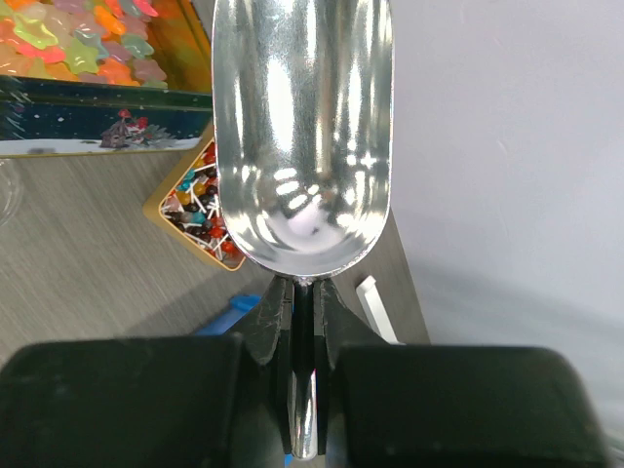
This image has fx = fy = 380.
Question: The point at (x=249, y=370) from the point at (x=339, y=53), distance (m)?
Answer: About 0.10m, straight-line.

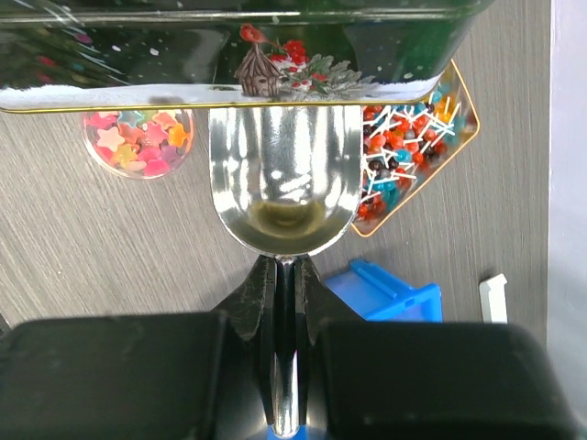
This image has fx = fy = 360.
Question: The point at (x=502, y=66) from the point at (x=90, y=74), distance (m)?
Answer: About 0.51m, straight-line.

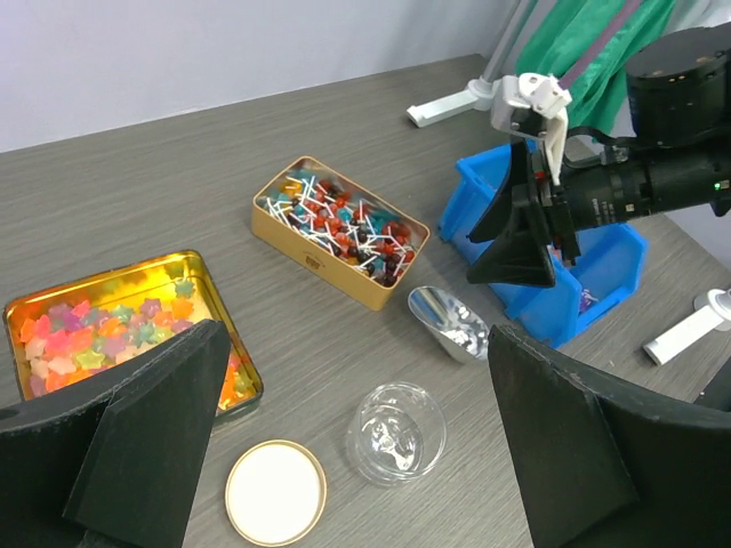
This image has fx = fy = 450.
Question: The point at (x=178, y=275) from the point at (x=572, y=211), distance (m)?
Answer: About 0.38m, straight-line.

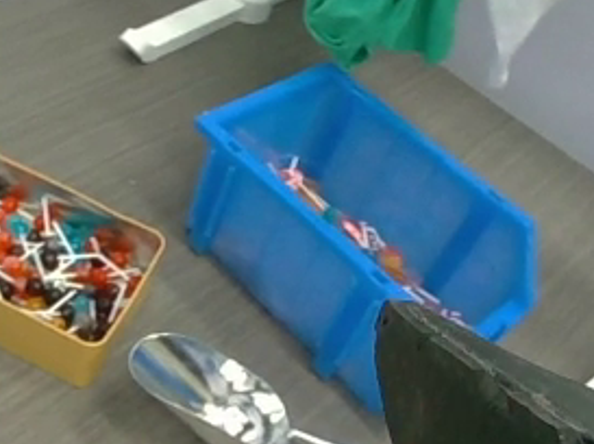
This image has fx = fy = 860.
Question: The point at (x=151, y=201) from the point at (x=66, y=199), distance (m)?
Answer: About 0.09m, straight-line.

